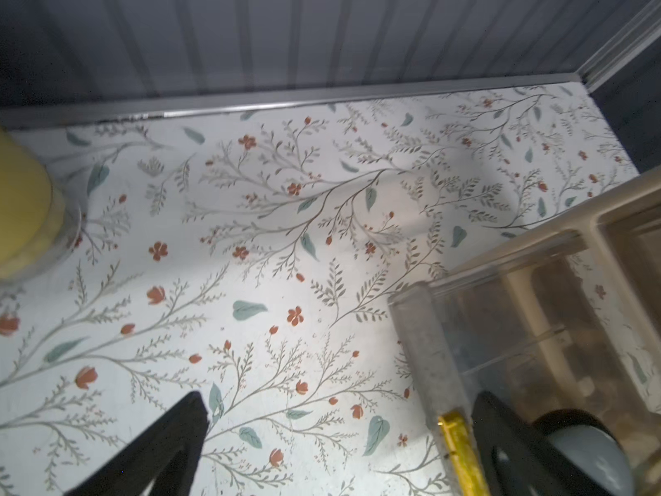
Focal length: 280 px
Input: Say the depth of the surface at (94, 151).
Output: Roughly 28.7 cm.
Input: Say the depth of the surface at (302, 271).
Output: Roughly 28.9 cm.
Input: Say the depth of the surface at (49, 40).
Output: Roughly 24.9 cm.
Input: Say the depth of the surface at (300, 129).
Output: Roughly 34.3 cm.
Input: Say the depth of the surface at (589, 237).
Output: Roughly 16.6 cm.
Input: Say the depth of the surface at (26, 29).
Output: Roughly 23.9 cm.
